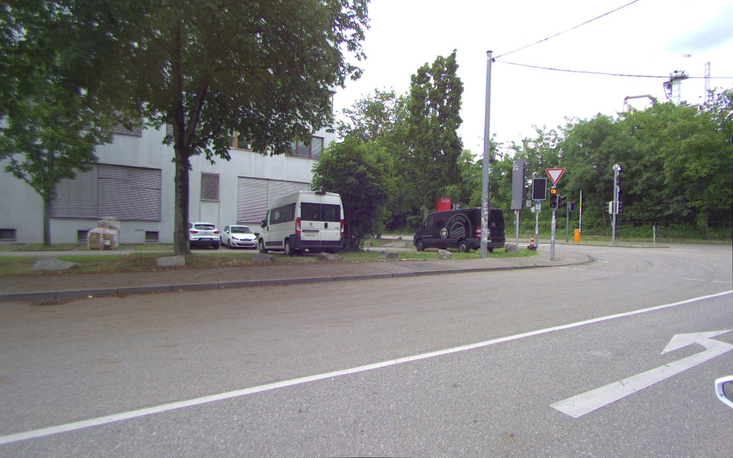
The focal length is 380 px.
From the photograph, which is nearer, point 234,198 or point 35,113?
point 35,113

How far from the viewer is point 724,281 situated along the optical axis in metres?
10.4

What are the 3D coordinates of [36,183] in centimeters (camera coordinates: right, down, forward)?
(-1708, -239, 1929)

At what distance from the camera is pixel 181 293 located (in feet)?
25.5

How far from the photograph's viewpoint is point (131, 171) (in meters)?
24.8

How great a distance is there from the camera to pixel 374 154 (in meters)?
18.4

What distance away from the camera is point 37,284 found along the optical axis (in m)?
7.73

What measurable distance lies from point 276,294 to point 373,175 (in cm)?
1171

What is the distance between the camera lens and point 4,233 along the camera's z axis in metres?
21.9

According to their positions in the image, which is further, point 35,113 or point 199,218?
point 199,218

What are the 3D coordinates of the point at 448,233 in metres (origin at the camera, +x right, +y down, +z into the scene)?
(4.29, 0.10, 20.33)

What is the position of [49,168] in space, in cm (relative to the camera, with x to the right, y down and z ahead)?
(-1674, -319, 1970)

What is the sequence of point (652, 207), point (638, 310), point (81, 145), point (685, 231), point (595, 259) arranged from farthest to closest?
point (652, 207)
point (685, 231)
point (81, 145)
point (595, 259)
point (638, 310)

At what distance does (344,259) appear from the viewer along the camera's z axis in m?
13.5

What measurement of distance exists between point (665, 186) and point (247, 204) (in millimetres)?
36608

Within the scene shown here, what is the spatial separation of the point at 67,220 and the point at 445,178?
82.0 feet

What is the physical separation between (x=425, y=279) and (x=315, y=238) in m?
5.56

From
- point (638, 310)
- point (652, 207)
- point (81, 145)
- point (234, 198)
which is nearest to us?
point (638, 310)

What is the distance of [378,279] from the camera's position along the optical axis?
10352 millimetres

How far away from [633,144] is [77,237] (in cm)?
4577

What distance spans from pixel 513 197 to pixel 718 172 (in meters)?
22.6

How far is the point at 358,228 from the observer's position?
61.6 ft

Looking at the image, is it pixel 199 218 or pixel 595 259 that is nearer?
pixel 595 259
